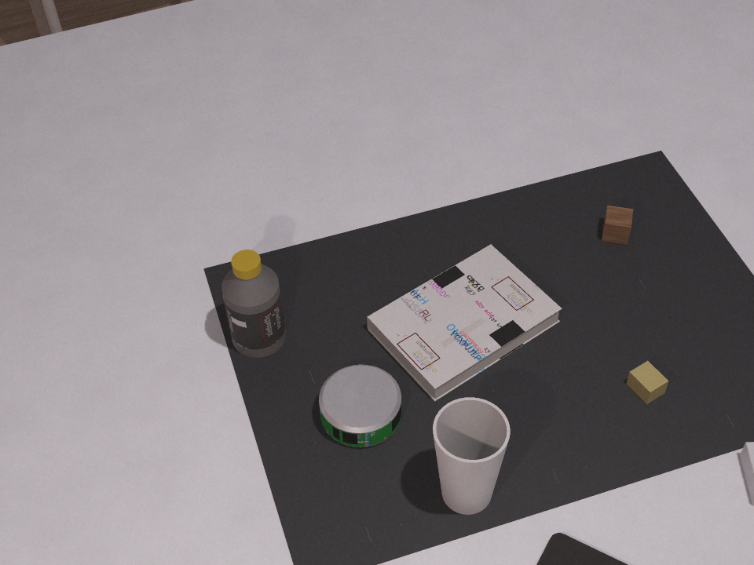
Operator: depth of the can located at <360, 406>
Answer in centimeters. Just the number.
Robot: 111
Operator: The block located at <647, 382> and the spot at <288, 507>: distance, in centimeters? Just the number.
Robot: 39
Operator: For this image, determine the depth of the spot at <452, 450>. Answer in centimeters. Just the number.
Robot: 106
Operator: Using depth, how far is the can located at <360, 406> from the spot at <452, 450>, in centimeters? Just the number.
Robot: 11
Operator: Estimate how far from the lens the cup located at <470, 440> is. Answer in centimeters. Just the number.
Robot: 106
